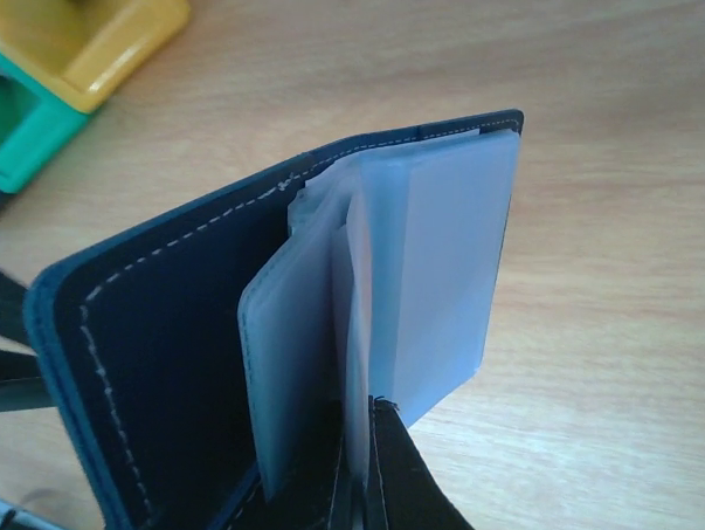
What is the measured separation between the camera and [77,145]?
1.319 feet

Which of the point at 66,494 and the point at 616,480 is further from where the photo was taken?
the point at 66,494

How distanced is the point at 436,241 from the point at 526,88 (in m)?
0.169

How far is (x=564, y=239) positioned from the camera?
0.233 m

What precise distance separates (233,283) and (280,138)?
0.256m

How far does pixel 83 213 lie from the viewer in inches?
15.86

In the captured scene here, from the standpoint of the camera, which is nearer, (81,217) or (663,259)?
(663,259)

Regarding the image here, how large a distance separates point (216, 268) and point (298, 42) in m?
0.274

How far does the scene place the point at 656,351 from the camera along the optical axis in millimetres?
217

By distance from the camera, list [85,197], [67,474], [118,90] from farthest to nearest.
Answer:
1. [67,474]
2. [85,197]
3. [118,90]

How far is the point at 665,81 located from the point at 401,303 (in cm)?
19.2

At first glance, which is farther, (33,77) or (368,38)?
(33,77)

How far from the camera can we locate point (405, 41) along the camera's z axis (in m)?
0.264

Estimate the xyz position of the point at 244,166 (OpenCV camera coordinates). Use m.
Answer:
(-0.075, -0.069, 0.321)

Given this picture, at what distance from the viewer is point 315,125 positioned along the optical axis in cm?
29.4

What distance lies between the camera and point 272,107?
1.009 ft

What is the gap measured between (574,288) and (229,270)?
0.211 meters

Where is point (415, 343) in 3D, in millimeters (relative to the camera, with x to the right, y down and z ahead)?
(16, 20, 118)

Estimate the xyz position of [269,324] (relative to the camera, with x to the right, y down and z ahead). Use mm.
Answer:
(-11, 8, 62)

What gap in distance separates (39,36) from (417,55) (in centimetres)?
28.2

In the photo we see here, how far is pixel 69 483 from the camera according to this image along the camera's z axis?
434 millimetres

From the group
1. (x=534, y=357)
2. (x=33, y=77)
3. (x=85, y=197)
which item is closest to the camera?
(x=534, y=357)

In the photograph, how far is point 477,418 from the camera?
25.8cm
